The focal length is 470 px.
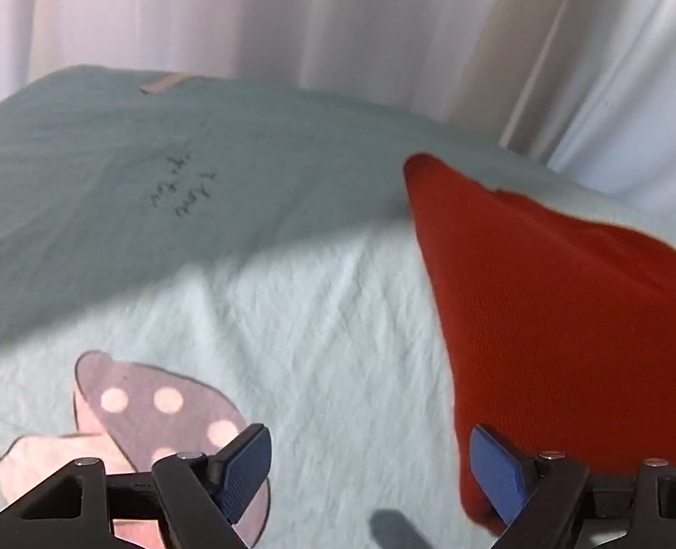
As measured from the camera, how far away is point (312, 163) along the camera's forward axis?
403mm

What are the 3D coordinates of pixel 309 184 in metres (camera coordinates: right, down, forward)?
(-0.023, -0.073, 0.382)

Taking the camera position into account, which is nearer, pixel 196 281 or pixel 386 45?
pixel 196 281

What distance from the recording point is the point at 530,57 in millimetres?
434

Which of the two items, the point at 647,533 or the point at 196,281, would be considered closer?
the point at 647,533

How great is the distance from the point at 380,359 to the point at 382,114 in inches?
12.49

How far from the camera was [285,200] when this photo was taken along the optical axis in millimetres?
363

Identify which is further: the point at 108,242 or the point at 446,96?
the point at 446,96

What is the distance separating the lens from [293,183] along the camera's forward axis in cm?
37.8

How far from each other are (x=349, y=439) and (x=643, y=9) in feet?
1.653

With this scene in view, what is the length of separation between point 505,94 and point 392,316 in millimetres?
320

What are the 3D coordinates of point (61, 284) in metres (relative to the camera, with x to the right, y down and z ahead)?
(-0.179, 0.002, 0.273)

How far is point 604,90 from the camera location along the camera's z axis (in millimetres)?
449

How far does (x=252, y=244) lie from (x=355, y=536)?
0.655 feet

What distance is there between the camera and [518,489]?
9.4cm

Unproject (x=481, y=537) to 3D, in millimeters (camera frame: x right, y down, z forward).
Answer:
(69, 127, 198)

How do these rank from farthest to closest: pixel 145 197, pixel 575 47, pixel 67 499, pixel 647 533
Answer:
pixel 575 47, pixel 145 197, pixel 67 499, pixel 647 533

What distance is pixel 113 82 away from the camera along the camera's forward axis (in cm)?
48.4

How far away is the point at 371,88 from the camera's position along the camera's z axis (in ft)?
1.668

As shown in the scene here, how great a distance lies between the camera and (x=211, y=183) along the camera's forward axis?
0.365 meters

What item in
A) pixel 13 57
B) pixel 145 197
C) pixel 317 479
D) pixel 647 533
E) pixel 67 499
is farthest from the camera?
pixel 13 57

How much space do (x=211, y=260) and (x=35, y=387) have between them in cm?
13.8

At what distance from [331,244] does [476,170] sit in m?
0.195
